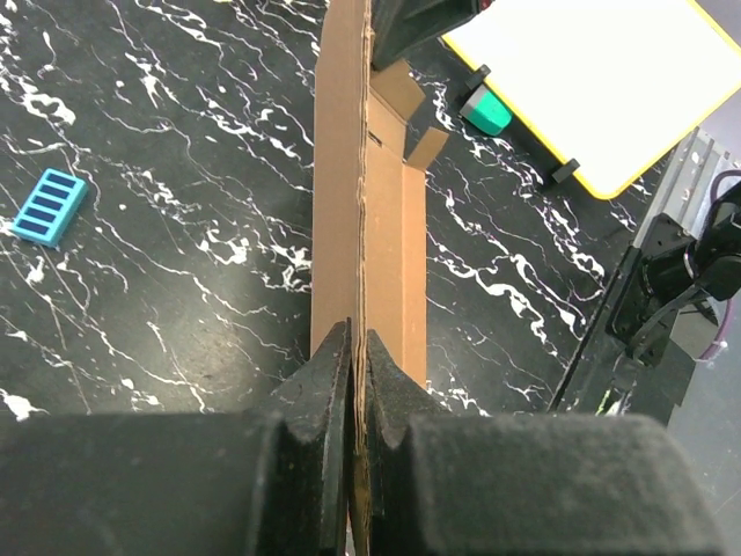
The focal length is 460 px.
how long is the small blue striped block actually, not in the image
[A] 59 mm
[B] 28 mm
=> A
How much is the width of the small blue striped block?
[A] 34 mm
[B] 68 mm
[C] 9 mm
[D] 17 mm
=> A
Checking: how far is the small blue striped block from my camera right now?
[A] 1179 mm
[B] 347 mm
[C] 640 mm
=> B
